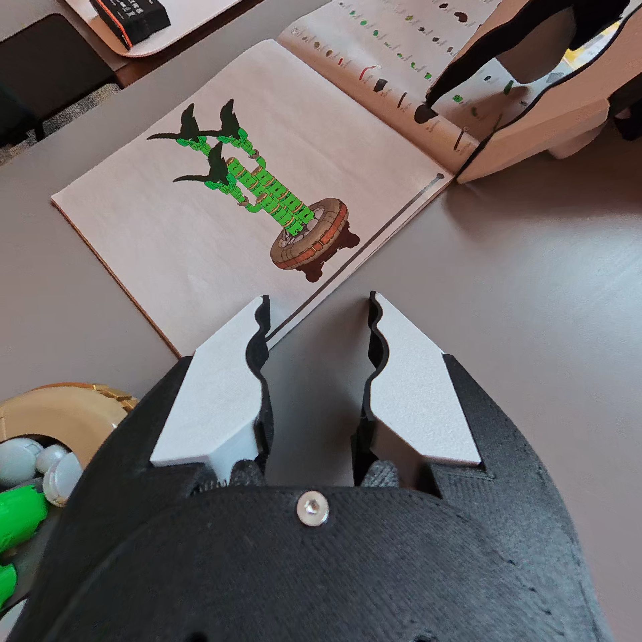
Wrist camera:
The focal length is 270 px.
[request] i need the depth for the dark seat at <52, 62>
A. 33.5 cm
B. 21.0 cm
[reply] B.
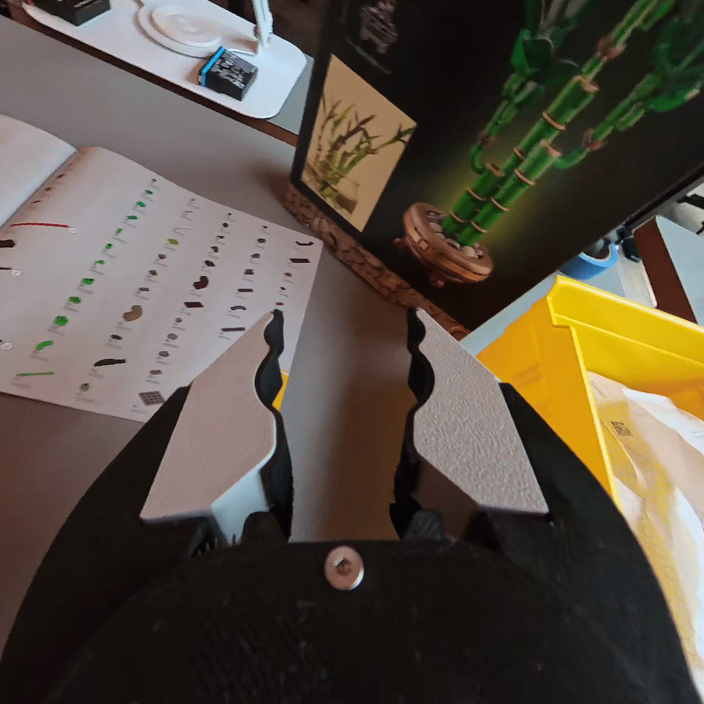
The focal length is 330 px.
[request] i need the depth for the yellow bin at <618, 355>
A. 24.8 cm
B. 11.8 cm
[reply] A.
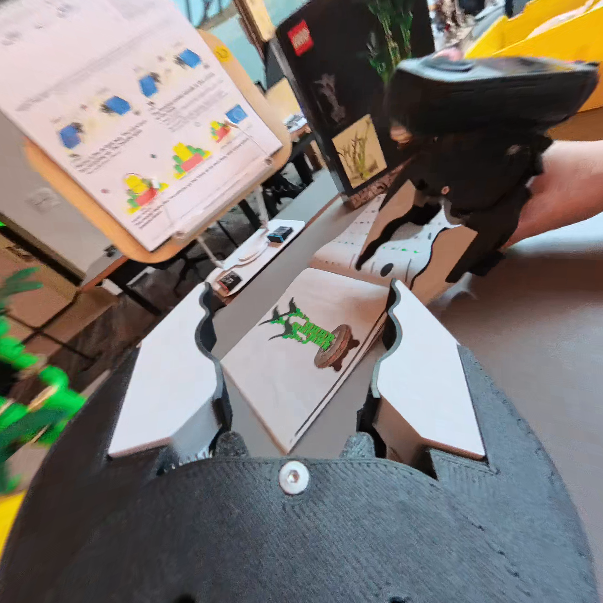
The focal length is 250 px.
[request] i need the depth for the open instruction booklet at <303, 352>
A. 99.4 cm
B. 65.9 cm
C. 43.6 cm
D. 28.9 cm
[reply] D.
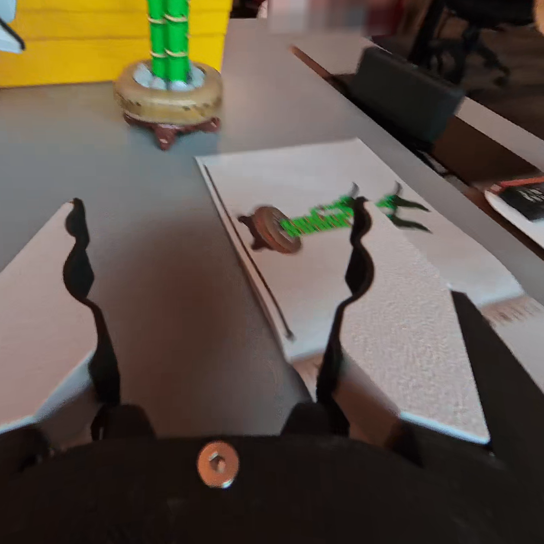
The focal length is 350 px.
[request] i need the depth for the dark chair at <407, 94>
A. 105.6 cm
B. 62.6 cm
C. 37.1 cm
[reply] C.
